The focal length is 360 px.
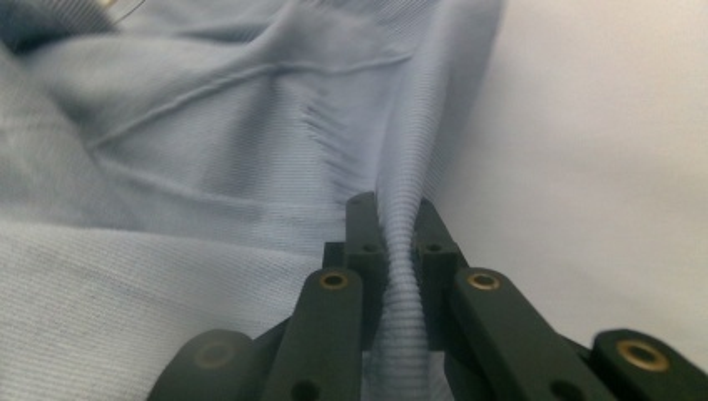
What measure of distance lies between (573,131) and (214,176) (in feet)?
0.50

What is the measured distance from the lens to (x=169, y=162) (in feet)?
0.52

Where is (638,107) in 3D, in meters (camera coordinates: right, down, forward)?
(0.123, -0.040, 0.155)

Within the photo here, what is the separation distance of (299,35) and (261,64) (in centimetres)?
2.6

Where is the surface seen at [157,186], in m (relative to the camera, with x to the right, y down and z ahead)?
(-0.081, -0.006, 0.150)

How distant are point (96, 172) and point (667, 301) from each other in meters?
0.21

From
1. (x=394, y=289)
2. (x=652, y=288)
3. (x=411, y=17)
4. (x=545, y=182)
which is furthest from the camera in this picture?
(x=411, y=17)

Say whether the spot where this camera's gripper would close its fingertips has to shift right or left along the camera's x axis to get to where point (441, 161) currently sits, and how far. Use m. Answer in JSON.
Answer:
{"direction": "right", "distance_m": 0.030}

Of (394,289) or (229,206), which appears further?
(229,206)

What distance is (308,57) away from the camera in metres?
0.19

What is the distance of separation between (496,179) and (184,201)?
5.00 inches

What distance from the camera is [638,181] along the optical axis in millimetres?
136

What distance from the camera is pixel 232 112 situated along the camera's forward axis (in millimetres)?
166

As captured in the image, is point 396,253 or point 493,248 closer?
point 396,253

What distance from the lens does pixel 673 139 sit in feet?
0.47

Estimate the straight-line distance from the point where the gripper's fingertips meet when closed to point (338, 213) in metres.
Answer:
0.03

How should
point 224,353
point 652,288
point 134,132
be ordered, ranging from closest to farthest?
1. point 224,353
2. point 652,288
3. point 134,132

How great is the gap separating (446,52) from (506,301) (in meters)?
0.11

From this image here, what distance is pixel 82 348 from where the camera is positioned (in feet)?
0.31

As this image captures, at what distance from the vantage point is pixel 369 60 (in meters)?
0.18

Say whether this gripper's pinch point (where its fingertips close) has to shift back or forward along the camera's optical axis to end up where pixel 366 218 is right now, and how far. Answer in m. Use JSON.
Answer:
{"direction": "back", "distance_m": 0.021}

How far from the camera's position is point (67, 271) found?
10.0 cm

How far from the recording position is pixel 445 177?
0.509 feet

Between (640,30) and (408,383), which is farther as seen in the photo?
(640,30)

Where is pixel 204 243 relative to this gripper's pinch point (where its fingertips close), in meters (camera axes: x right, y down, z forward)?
(-0.058, 0.008, 0.008)

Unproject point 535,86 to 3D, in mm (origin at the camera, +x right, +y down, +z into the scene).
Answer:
(88, -55, 174)

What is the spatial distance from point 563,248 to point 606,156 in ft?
0.15
